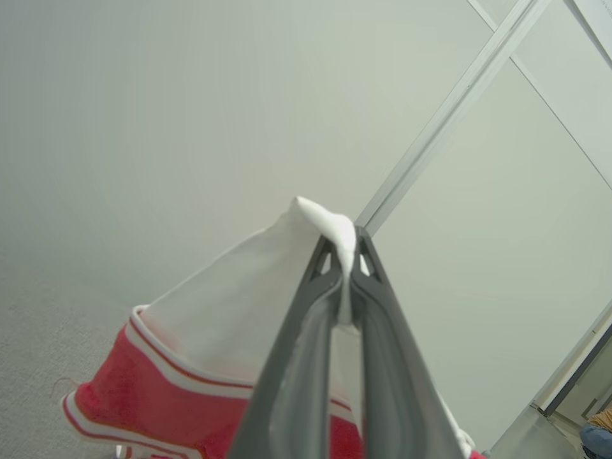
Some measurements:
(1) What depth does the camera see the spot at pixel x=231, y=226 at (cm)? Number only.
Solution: 53.3
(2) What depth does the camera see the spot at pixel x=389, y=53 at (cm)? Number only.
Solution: 46.0
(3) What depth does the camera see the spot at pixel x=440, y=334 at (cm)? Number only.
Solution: 63.8
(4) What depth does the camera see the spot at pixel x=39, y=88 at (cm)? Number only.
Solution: 44.1
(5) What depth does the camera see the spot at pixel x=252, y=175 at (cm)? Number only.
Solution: 50.2
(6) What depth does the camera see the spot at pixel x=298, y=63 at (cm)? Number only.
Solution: 45.3
